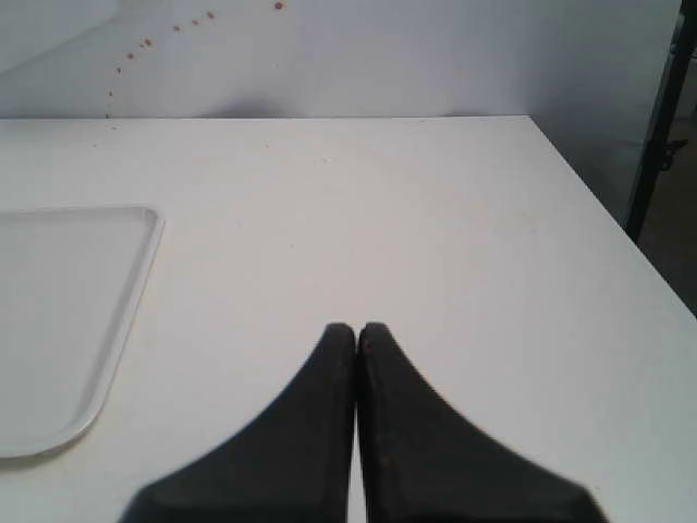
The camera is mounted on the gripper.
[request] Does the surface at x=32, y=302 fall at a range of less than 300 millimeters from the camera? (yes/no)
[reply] no
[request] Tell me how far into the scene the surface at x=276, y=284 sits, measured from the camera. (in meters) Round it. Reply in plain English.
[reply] The z-distance from the camera to the surface at x=276, y=284 is 0.44 meters.
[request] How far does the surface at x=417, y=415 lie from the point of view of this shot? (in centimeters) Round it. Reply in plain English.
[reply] The surface at x=417, y=415 sits 8 centimeters from the camera.
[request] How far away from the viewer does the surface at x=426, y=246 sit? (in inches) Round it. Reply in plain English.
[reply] In this image, the depth of the surface at x=426, y=246 is roughly 19 inches.
